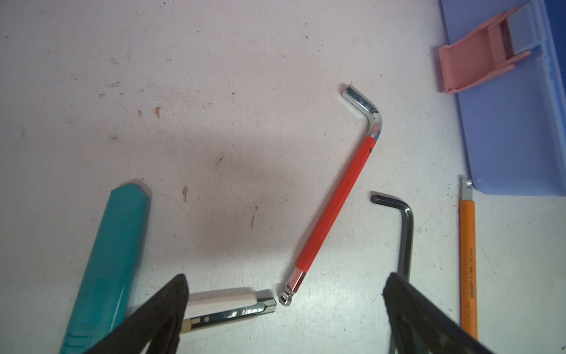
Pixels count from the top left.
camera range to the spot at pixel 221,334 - 14.9 centimetres
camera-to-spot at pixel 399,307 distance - 8.4 centimetres
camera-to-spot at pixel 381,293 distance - 18.1 centimetres
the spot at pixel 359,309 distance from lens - 17.5 centimetres
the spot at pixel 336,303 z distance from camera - 17.1 centimetres
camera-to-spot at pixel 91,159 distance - 14.3 centimetres
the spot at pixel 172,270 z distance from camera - 14.6 centimetres
